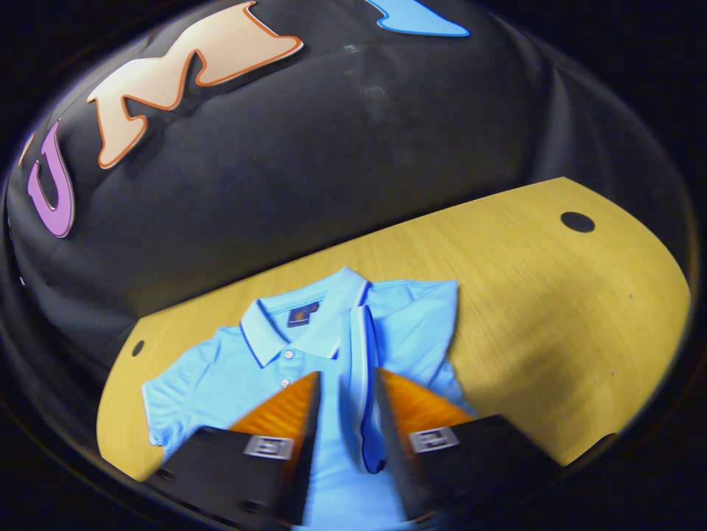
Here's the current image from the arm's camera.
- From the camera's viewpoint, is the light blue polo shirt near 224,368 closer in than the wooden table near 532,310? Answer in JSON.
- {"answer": false}
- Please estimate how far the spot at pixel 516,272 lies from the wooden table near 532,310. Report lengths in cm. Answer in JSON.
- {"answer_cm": 5.5}
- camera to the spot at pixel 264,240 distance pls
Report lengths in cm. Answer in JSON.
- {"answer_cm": 34.0}
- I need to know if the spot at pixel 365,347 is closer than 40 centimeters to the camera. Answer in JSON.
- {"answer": true}
